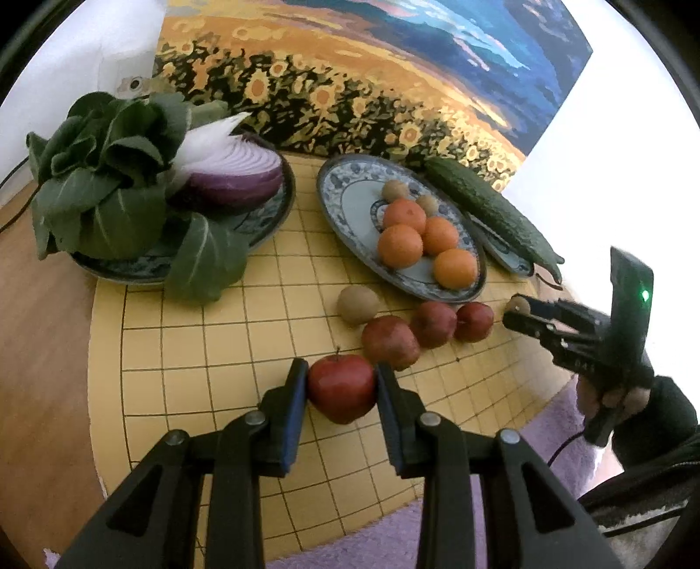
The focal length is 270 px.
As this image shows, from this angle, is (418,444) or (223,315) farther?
(223,315)

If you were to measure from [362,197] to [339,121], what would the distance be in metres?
0.089

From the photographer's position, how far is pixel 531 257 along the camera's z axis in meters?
0.297

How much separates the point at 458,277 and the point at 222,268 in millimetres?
160

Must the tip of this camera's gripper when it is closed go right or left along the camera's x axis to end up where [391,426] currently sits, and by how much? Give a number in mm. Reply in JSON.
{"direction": "right", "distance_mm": 19}

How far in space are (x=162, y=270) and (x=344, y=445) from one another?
13.1cm

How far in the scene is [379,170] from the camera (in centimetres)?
25.6

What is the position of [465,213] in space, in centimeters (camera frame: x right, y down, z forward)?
(15.1, -10.1, 28.2)

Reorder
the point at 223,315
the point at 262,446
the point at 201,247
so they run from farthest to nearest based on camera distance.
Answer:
the point at 223,315, the point at 201,247, the point at 262,446

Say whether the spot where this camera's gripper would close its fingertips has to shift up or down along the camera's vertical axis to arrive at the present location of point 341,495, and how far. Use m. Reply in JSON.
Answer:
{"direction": "down", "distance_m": 0.064}

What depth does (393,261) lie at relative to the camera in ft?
0.583

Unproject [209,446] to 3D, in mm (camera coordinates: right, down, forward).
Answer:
(-41, 47, 68)

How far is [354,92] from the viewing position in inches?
7.97

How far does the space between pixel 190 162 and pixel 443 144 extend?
0.290 metres

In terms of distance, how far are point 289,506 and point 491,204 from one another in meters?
0.330

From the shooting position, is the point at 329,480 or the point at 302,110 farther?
the point at 302,110

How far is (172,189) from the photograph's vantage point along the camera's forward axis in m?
0.108

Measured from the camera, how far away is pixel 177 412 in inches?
3.95

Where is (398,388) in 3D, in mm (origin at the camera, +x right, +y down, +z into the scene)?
(23, 34, 96)

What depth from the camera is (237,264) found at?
127 millimetres

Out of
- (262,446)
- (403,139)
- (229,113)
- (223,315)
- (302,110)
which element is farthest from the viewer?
(403,139)

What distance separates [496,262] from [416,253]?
0.591 ft

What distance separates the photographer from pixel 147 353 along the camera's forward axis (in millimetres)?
107

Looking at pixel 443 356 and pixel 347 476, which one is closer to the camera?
pixel 347 476

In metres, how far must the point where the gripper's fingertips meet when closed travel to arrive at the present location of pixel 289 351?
0.028

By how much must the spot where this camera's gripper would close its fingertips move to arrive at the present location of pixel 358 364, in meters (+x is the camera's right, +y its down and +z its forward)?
(0.009, -0.007, -0.021)

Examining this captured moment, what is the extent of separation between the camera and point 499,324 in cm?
22.7
